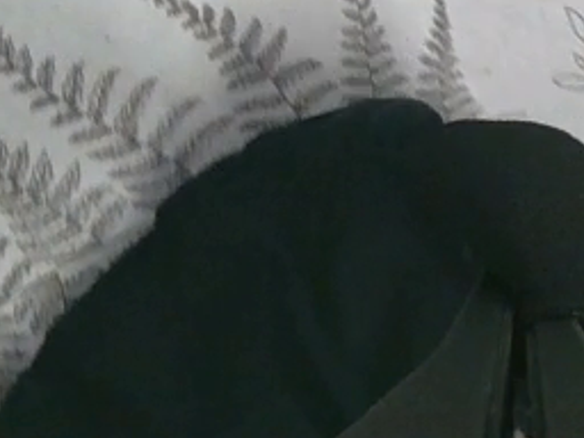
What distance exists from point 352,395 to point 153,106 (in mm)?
79

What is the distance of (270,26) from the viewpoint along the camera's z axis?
225 millimetres

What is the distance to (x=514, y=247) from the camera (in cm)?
14.1

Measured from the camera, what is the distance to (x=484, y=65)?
233 mm

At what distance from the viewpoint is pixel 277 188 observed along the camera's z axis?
23.0 centimetres

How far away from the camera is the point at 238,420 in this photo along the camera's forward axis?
0.23 metres

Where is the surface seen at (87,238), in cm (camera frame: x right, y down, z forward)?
(-4.2, 0.4, 22.9)

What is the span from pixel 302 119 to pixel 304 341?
0.05 m

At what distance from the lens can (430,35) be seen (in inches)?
9.07

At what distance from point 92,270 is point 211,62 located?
52 millimetres

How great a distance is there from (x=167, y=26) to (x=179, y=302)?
0.198 feet

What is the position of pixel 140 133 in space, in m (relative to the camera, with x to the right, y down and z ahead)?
(-0.031, -0.019, 0.226)

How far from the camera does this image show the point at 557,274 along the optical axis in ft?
0.44

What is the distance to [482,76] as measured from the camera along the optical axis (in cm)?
23.4

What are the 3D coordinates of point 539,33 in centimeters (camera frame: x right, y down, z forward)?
(6.0, -4.6, 23.4)

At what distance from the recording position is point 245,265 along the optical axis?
230 mm
